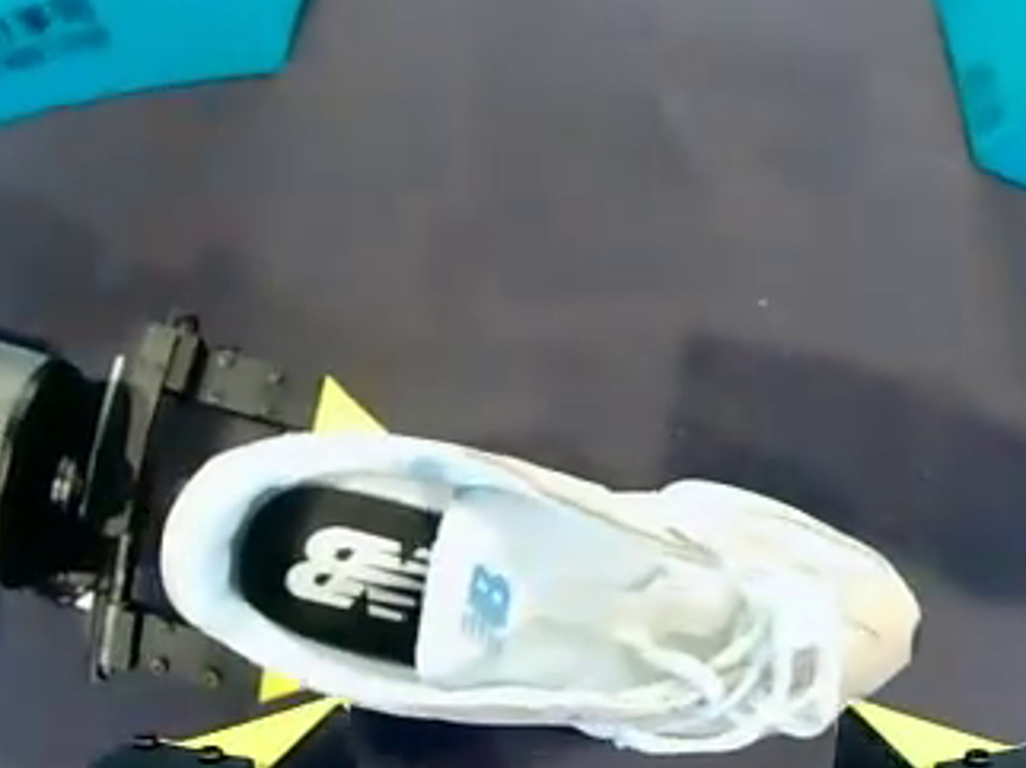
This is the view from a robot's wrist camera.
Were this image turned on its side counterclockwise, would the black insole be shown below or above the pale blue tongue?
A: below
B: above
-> A
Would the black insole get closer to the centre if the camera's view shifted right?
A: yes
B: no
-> B
